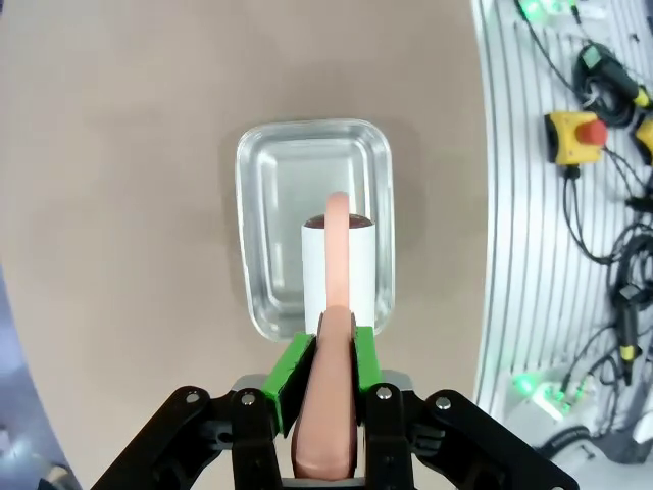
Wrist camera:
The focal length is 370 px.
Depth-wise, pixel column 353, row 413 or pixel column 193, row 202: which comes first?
pixel column 353, row 413
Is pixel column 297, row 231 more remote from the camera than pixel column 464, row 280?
no
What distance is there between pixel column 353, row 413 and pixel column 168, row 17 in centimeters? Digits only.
39.1
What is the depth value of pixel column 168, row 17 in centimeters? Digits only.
30.7
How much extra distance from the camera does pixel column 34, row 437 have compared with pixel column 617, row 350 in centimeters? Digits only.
82.1
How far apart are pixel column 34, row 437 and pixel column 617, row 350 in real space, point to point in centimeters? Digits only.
247.5
